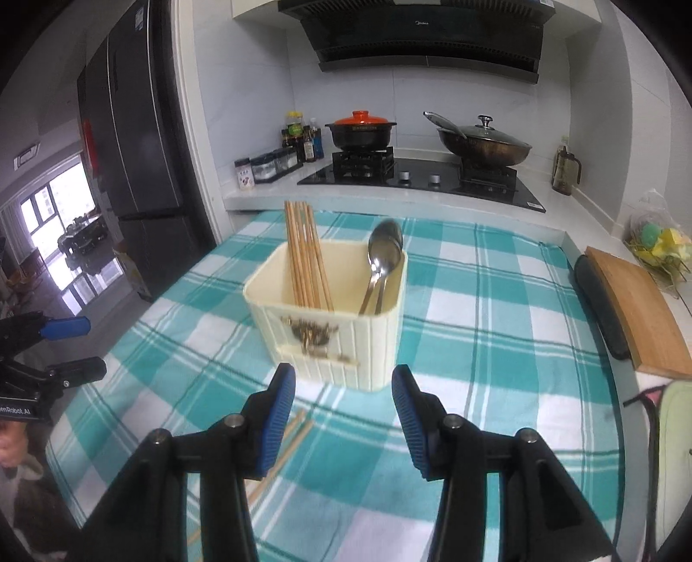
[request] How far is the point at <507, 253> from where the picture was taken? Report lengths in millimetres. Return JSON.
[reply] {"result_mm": 492}
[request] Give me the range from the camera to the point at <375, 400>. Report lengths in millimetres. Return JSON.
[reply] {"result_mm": 291}
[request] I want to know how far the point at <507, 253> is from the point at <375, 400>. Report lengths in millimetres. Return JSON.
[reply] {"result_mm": 440}
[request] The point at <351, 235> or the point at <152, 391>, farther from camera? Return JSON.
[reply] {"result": "point at <351, 235>"}
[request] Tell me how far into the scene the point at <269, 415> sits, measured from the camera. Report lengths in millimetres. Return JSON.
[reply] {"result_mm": 77}
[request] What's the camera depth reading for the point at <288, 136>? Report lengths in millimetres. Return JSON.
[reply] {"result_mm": 972}
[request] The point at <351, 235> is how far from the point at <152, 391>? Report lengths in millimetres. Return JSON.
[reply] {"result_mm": 507}
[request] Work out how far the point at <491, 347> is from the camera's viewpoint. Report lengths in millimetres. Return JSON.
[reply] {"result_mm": 322}
